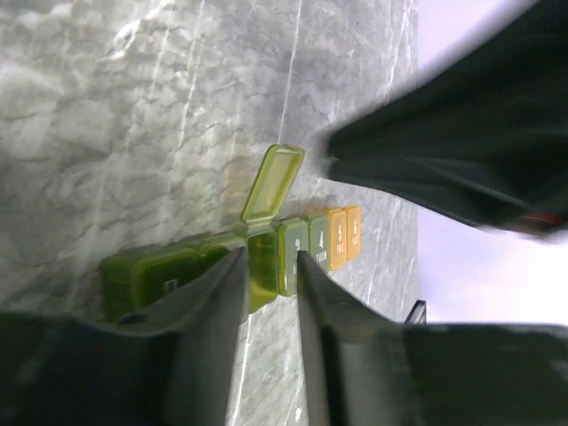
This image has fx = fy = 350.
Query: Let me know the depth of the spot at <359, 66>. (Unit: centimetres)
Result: About 33.8 cm from the camera.
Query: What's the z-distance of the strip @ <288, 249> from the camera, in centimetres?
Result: 18.7 cm or so.
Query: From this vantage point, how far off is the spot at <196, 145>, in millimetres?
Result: Roughly 163 mm from the viewpoint.
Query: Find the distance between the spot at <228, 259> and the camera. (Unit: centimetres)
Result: Around 12.6 cm.
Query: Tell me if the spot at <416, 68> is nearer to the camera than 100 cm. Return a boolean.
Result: True
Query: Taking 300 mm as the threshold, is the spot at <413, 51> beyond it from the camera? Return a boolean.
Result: True
